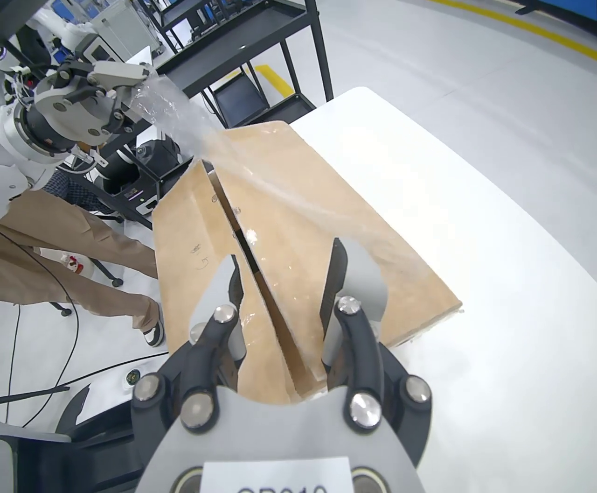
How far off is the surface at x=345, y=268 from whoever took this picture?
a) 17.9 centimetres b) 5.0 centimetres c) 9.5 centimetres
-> c
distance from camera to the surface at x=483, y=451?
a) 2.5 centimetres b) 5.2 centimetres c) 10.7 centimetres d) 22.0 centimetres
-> d
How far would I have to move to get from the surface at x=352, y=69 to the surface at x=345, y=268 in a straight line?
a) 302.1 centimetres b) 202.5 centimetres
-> b
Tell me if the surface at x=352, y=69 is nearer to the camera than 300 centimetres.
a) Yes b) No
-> a
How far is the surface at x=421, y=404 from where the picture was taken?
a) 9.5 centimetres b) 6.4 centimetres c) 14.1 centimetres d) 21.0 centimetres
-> b
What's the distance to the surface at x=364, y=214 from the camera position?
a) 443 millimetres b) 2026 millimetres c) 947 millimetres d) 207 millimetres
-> d
